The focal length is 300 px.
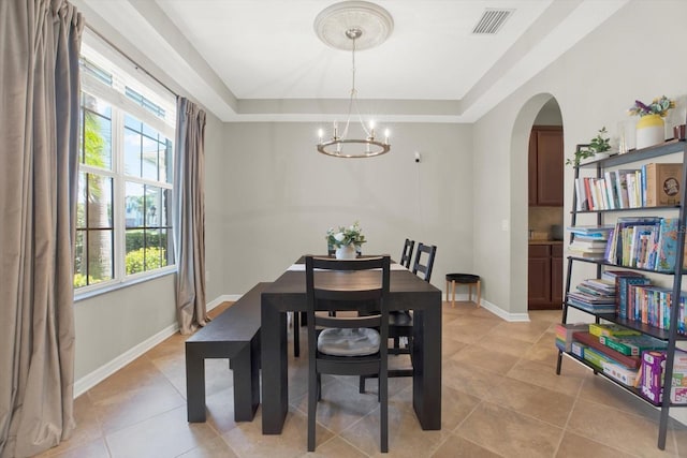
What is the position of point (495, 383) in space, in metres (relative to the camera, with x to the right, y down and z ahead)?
(1.10, 1.12, 2.21)

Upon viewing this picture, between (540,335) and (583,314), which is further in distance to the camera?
(540,335)

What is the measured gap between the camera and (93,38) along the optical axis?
6.91ft

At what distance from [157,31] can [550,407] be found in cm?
387

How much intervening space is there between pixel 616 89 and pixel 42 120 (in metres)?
3.56

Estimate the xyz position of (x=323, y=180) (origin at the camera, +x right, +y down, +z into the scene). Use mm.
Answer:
(-293, -714, 4484)

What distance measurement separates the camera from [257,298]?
8.68ft

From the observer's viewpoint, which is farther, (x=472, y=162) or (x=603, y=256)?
(x=472, y=162)

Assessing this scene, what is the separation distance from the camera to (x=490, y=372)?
7.76ft

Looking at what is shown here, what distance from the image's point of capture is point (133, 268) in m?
2.78

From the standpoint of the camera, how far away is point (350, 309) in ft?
4.89

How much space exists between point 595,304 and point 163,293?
3614 mm

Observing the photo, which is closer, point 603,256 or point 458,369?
point 603,256

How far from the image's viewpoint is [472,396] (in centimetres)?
204

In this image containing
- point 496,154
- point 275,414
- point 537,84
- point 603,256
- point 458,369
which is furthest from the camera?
point 496,154

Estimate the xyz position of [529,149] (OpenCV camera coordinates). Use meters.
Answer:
(2.48, -1.06, 4.04)

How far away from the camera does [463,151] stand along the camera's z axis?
4.48 meters

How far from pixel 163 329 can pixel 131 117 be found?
2.03 meters

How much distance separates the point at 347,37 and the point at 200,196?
2289mm

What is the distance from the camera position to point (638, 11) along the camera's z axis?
1951mm

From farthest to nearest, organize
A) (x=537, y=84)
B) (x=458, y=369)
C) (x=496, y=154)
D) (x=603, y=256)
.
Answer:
(x=496, y=154) > (x=537, y=84) > (x=458, y=369) > (x=603, y=256)

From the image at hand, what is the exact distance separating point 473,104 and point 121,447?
4.50 metres

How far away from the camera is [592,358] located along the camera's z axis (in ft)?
6.63
